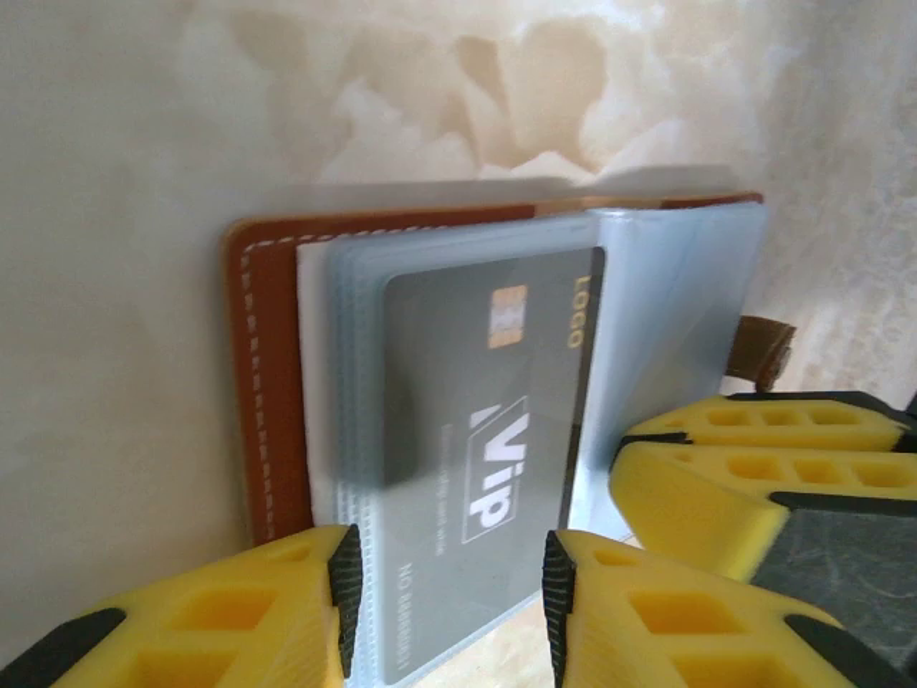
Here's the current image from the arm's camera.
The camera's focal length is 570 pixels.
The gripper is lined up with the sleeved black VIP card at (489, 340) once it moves 0 inches to the right and 1 inch up.
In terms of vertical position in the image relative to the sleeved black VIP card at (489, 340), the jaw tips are further down.
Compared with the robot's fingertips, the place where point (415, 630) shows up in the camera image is lower.
